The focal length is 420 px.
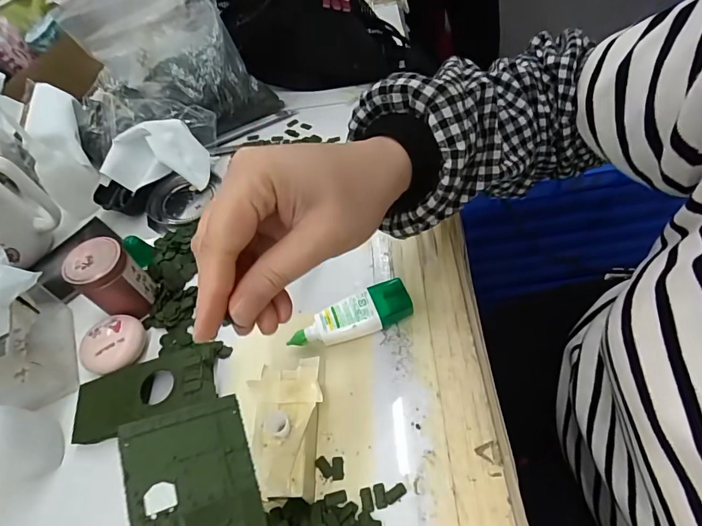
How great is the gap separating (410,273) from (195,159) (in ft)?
0.890

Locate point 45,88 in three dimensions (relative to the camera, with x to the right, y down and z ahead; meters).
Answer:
(-0.343, -0.197, 0.495)

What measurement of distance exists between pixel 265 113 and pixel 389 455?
0.409 metres

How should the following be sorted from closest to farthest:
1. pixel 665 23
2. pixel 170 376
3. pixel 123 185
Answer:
1. pixel 665 23
2. pixel 170 376
3. pixel 123 185

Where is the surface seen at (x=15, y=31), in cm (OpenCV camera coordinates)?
(-38.9, -27.0, 51.3)

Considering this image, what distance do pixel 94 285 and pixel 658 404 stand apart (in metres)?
0.380

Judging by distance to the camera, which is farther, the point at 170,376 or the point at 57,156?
the point at 57,156

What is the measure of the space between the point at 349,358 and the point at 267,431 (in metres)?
0.083

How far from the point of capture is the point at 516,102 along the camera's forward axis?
0.973 feet

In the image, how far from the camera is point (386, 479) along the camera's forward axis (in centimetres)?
27.7

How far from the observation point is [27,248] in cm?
42.5

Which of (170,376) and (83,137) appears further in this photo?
(83,137)

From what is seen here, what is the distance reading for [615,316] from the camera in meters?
0.256

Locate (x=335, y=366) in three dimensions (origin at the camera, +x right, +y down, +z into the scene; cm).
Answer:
(-1.1, 7.9, 32.7)

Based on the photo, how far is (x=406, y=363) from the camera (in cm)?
32.1

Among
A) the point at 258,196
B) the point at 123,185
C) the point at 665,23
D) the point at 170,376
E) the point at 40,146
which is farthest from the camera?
the point at 123,185

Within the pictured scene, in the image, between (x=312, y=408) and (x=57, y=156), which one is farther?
(x=57, y=156)

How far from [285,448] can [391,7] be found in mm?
652

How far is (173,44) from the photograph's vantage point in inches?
19.22

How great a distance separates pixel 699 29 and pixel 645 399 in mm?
201

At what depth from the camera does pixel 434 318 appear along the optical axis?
0.336 m

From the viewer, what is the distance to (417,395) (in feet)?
1.004

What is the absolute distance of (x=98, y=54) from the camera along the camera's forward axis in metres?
0.488
